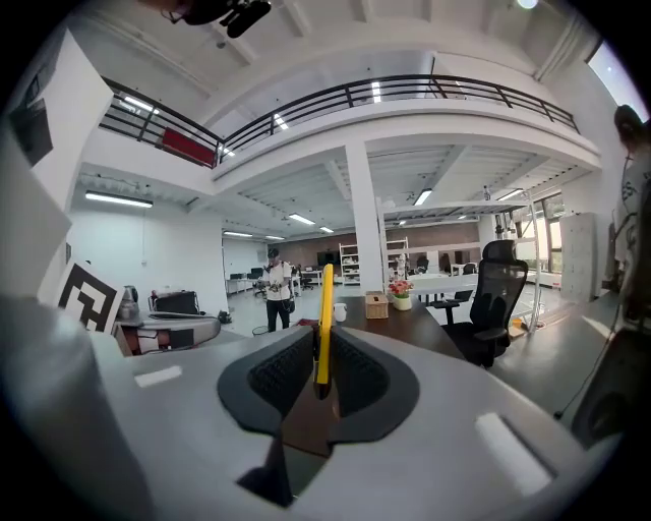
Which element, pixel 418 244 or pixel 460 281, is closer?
pixel 460 281

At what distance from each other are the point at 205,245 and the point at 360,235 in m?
3.621

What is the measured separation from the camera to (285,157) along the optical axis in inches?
64.62

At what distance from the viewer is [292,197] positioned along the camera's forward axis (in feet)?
10.928

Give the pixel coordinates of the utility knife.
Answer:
(323, 324)

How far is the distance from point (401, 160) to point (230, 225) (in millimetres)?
4883

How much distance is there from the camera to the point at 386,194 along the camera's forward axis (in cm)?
337.6

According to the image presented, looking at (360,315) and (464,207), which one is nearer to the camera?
(360,315)

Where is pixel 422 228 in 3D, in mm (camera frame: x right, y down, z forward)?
(3483, -984, 4923)

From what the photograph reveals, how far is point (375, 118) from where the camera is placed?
4.215ft

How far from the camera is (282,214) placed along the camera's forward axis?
4.176m

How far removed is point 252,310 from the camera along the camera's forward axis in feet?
12.853

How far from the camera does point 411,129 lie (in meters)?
1.183

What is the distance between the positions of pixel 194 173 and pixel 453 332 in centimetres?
377.4

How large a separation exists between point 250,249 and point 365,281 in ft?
16.809

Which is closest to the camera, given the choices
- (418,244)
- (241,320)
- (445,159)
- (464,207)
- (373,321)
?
(373,321)

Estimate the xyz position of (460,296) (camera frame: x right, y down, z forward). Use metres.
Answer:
(2.108, 0.637, 1.903)

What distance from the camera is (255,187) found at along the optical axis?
2611 mm
